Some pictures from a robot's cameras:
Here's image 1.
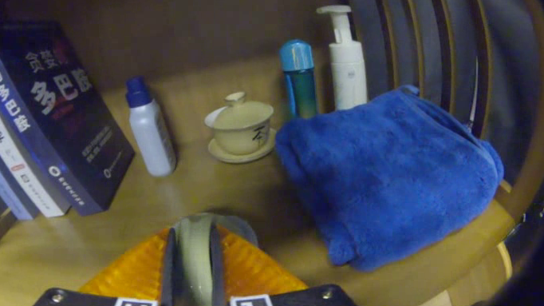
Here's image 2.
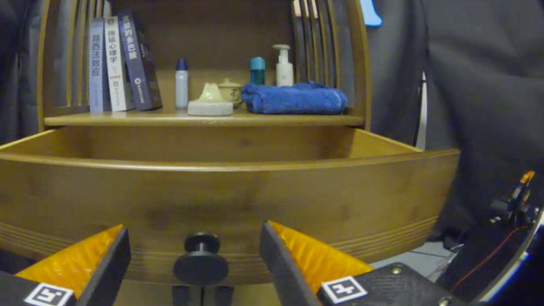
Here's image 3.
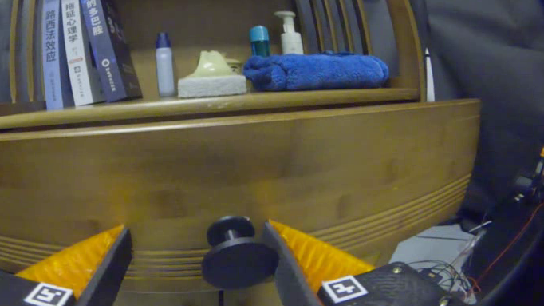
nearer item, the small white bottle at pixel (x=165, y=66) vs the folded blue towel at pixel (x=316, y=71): the folded blue towel
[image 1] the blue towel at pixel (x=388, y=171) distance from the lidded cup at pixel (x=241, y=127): 159mm
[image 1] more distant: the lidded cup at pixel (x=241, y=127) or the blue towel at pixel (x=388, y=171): the lidded cup
